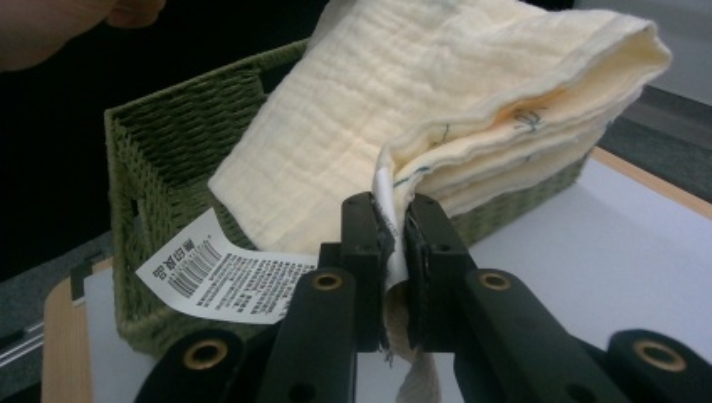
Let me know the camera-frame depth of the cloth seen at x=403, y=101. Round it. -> about 14 centimeters
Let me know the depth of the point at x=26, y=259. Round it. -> about 105 centimeters
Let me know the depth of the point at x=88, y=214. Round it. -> about 104 centimeters
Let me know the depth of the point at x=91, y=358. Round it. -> about 31 centimeters
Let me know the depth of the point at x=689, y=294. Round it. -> about 28 centimeters
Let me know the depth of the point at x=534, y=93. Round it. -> about 10 centimeters
